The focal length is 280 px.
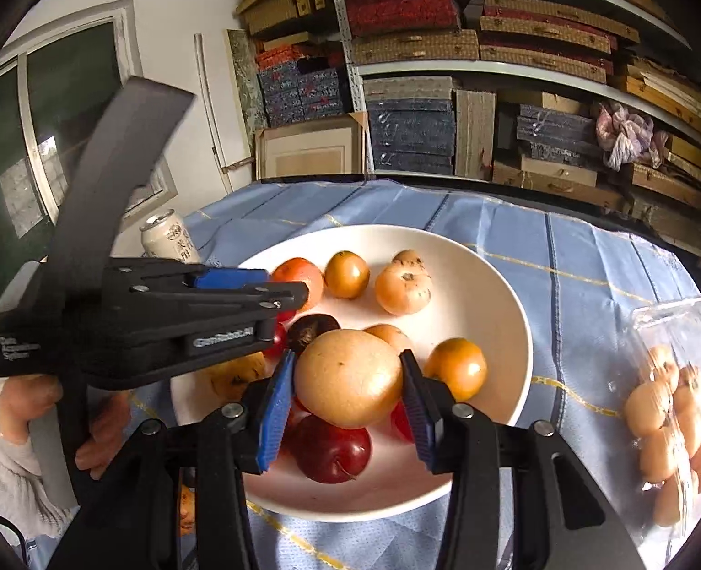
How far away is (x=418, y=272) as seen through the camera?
213 mm

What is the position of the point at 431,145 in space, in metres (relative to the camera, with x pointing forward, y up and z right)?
(1.092, 0.611, 0.356)

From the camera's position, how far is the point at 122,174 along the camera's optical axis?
0.061m

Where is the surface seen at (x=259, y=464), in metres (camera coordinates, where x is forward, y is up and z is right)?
(0.063, -0.049, -0.025)

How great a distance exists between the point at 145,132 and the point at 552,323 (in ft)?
0.942

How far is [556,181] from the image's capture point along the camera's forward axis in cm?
85.6

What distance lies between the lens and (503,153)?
1023 mm

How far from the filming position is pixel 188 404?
0.153 meters

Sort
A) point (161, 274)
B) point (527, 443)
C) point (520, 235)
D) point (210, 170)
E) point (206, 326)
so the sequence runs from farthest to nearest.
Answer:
1. point (210, 170)
2. point (520, 235)
3. point (161, 274)
4. point (206, 326)
5. point (527, 443)

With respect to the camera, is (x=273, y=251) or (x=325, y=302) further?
(x=273, y=251)

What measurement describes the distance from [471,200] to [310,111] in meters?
1.242

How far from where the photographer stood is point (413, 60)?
853 mm

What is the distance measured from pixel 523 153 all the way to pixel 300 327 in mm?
1158

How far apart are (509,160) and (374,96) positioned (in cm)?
65.6

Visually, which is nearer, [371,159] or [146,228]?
[146,228]

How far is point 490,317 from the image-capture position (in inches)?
7.34

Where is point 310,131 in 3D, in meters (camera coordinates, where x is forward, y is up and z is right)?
(1.212, 0.748, -0.194)

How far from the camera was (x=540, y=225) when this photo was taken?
32.1 cm

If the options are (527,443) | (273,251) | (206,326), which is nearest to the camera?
(527,443)

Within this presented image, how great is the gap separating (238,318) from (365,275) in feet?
0.483

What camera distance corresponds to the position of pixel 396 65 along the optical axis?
0.897 m

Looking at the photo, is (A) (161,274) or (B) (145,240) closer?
(A) (161,274)

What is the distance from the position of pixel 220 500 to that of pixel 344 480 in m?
0.088
